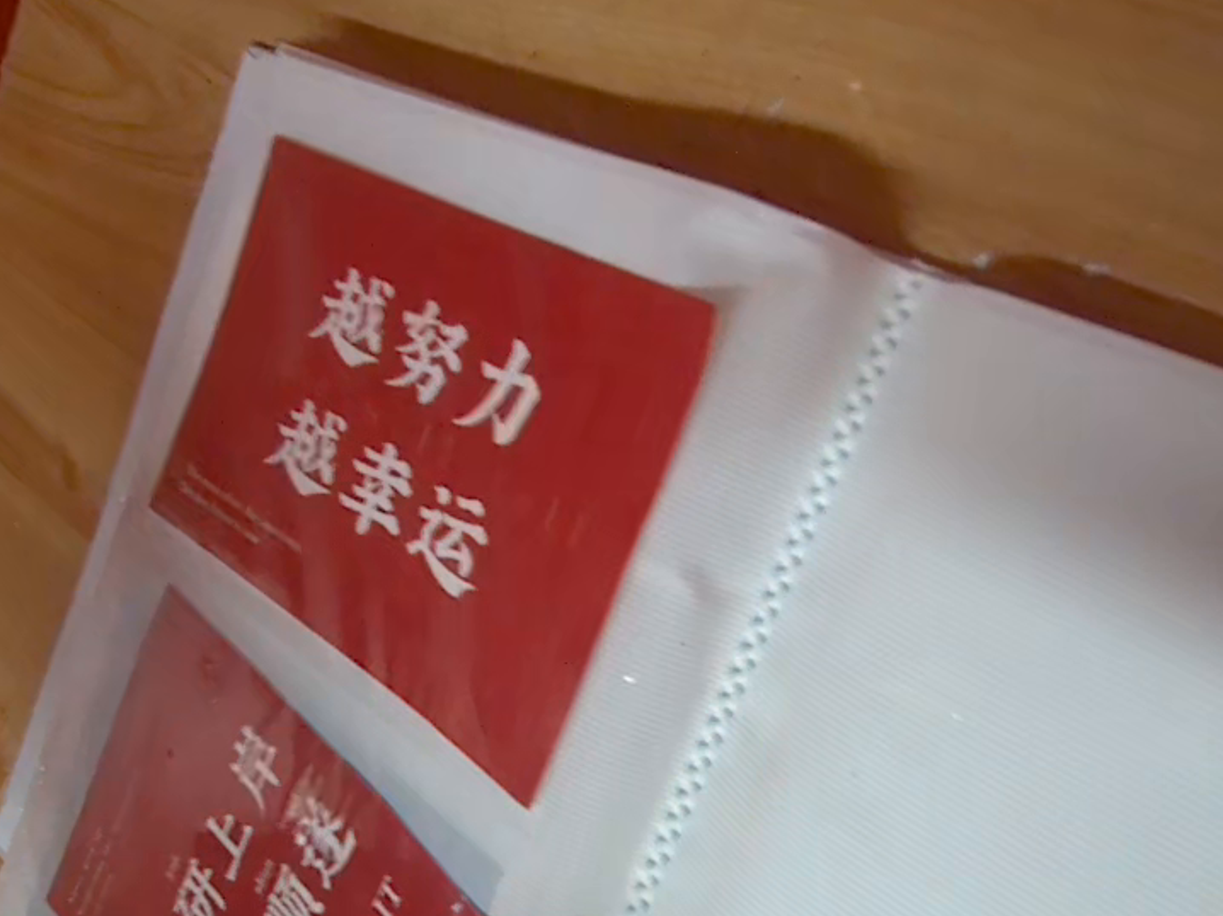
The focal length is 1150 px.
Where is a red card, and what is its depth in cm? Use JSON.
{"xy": [447, 385], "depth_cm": 24.9}
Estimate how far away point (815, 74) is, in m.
0.22
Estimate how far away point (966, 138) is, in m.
0.20
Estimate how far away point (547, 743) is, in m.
0.22
